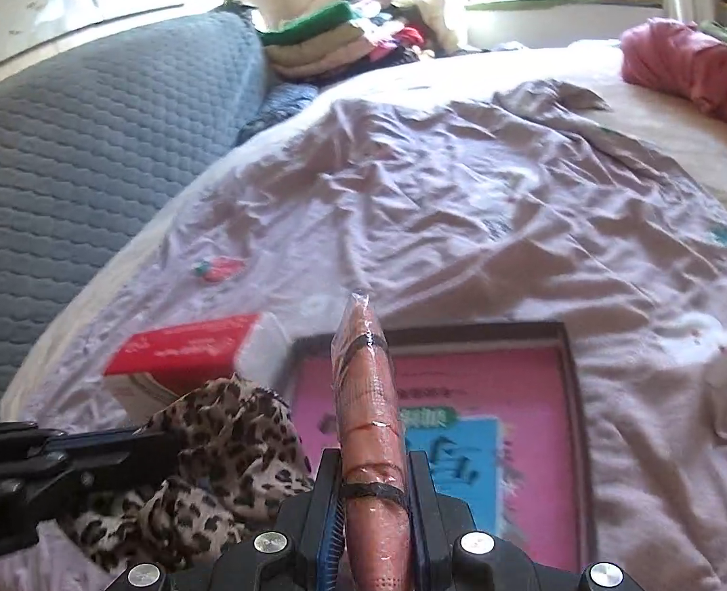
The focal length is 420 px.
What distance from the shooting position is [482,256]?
396 millimetres

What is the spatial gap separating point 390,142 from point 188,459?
66.8cm

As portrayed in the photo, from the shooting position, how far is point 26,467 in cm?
9.1

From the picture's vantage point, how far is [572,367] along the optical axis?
25.7cm

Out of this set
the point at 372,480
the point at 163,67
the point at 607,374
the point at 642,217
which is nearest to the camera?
the point at 372,480

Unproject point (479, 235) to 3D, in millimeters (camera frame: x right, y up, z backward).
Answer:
(129, 69, -456)

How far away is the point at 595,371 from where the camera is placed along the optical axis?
10.73 inches

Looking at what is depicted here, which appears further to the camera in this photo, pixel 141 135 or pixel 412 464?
pixel 141 135

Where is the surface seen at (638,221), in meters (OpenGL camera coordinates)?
(0.297, 0.092, -0.383)

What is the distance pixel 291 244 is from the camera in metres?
0.553

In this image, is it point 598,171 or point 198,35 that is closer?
point 598,171

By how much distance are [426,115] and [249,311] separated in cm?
56.3

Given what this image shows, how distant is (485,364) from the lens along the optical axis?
307mm

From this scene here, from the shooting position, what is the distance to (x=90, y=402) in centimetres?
44.6

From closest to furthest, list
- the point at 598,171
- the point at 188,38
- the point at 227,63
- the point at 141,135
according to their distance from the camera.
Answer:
the point at 598,171 < the point at 141,135 < the point at 188,38 < the point at 227,63

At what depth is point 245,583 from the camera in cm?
6.0

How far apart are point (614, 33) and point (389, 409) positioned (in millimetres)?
3075

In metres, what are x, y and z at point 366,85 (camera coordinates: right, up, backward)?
(0.006, 0.784, -1.420)

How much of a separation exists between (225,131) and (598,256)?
1308 millimetres

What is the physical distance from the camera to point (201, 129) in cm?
122.2

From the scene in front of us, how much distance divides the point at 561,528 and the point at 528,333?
5.86 inches

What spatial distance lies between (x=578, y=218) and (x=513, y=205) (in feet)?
0.294

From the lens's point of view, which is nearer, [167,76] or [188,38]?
[167,76]
